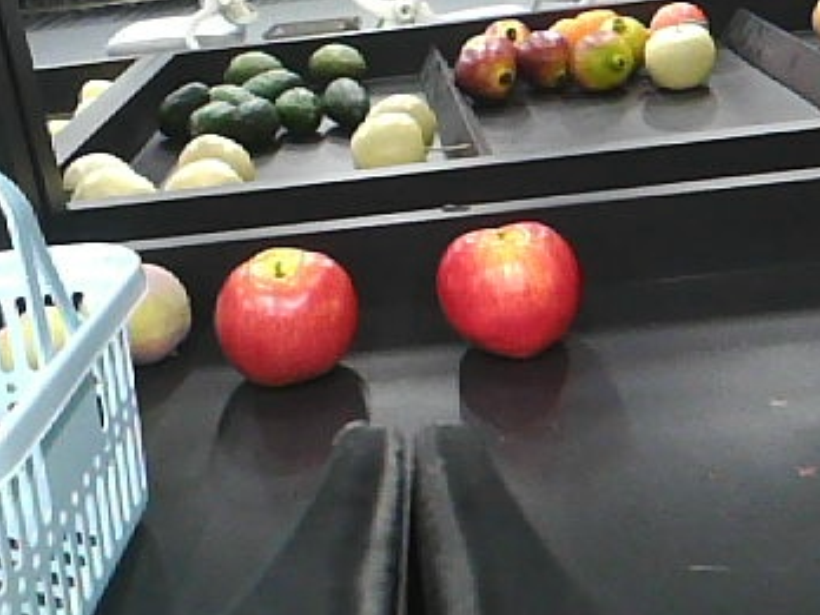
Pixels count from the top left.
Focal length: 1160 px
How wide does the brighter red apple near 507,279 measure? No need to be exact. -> 0.10 meters or so.
